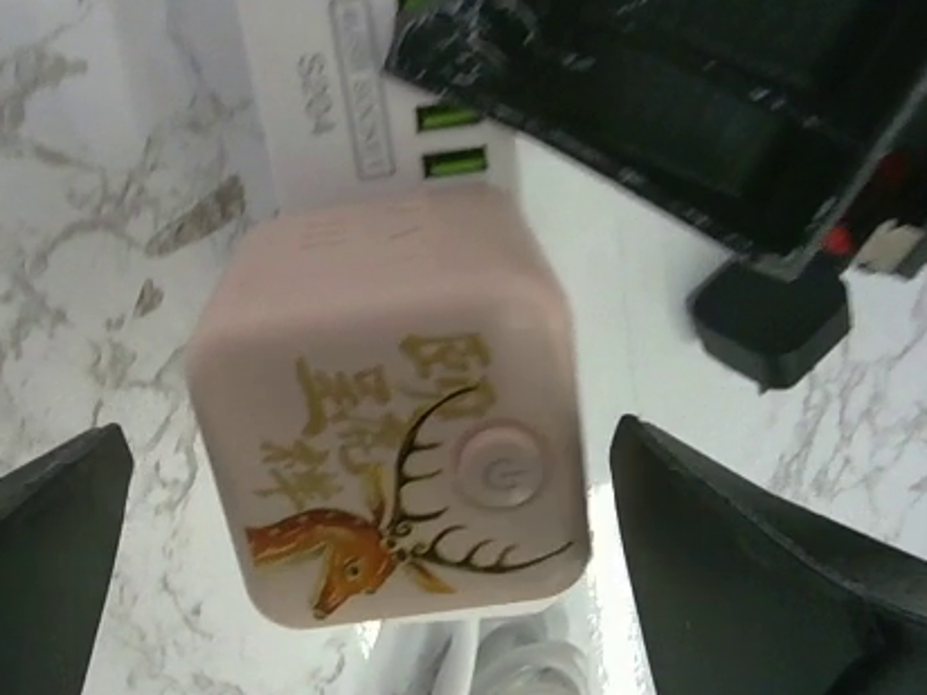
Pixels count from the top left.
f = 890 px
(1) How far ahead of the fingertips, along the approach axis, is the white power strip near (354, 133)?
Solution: 59mm.
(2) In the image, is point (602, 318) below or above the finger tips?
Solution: Above.
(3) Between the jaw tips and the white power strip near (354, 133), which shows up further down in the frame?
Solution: The jaw tips.
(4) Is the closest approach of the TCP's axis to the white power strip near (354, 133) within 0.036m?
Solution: Yes.
